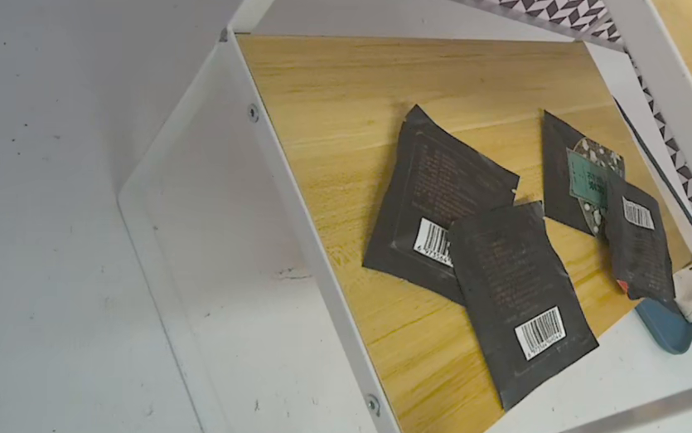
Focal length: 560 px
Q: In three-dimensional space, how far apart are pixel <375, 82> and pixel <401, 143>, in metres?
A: 0.04 m.
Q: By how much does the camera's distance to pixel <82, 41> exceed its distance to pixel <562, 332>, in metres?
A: 0.13 m.
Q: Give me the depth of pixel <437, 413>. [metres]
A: 0.26 m.
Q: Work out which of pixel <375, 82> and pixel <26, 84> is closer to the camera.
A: Pixel <375, 82>.
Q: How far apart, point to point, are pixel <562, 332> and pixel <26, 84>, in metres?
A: 0.35 m.
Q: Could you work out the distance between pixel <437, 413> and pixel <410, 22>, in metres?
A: 0.43 m.
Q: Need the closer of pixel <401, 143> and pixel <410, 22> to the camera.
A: Pixel <401, 143>.
